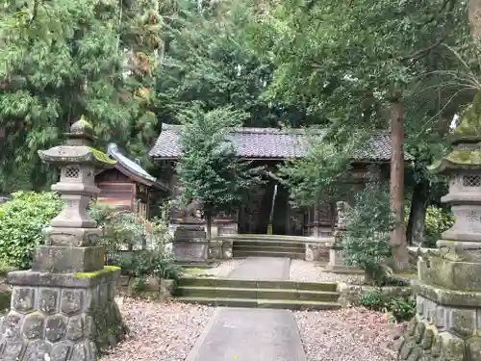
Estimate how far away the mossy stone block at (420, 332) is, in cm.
468.0
